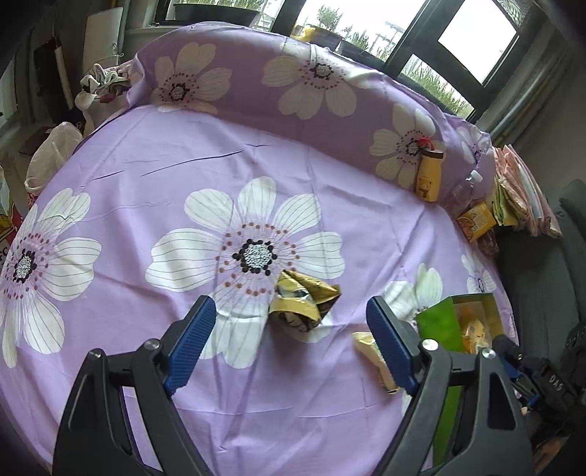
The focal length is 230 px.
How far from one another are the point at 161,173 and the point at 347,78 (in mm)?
435

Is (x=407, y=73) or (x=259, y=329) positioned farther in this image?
(x=407, y=73)

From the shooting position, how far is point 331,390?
0.20m

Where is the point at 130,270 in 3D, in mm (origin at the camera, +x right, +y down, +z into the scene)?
(-175, 33, 193)

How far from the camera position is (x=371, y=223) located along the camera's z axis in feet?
1.25

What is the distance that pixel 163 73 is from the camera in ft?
1.16

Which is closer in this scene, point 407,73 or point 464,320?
point 464,320

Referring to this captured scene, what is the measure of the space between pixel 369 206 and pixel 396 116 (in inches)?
10.55

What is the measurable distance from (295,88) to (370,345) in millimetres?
496

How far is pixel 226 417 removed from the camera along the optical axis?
0.15 meters

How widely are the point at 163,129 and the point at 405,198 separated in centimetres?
53.7

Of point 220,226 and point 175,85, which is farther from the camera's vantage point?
point 175,85

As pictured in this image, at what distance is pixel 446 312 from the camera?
0.819 ft

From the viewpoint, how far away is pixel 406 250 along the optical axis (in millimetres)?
373

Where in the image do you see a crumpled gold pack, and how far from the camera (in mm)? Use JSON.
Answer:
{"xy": [302, 300], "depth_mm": 202}

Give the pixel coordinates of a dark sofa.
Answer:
(542, 293)

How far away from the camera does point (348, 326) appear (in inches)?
10.03

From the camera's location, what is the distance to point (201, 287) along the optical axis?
0.22 meters

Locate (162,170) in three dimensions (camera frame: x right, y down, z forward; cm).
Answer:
(-19.0, -10.0, 27.6)
